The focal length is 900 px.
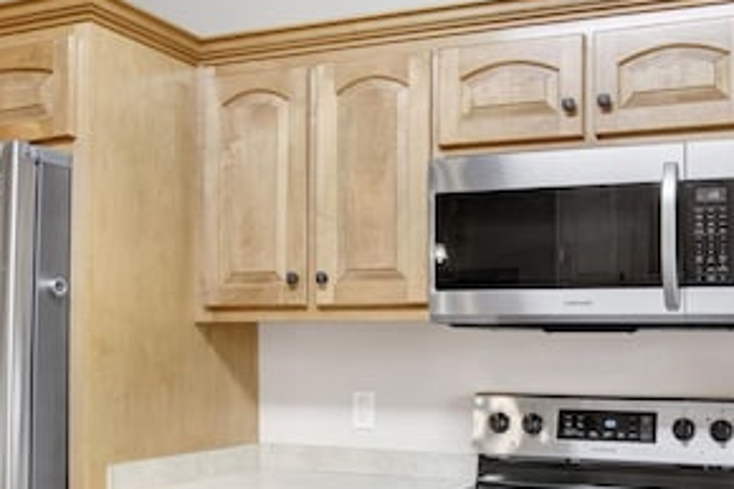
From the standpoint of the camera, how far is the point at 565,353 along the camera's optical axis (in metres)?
2.46

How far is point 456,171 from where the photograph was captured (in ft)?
7.36

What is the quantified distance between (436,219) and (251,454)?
108 centimetres

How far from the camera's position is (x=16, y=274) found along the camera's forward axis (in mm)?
2277

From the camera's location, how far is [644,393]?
91.8 inches

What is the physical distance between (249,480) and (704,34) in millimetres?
1696

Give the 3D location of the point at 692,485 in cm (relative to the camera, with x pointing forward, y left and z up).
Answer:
(215, -82, -60)

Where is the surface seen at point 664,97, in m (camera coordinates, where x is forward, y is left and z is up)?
(2.10, -0.70, 0.35)

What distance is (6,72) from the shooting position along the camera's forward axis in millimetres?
2535

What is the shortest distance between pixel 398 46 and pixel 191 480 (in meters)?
1.32

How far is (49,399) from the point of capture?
230 centimetres

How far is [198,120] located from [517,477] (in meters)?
1.35

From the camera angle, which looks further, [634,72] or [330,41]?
[330,41]

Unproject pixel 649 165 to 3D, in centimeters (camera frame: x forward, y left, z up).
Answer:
(202, -64, 18)

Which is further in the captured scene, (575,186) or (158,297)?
(158,297)

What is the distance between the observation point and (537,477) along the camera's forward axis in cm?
235

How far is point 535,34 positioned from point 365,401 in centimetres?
119

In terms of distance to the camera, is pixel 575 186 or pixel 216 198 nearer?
pixel 575 186

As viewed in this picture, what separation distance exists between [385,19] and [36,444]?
137cm

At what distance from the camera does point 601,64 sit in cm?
218

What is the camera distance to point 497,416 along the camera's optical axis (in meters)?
2.45
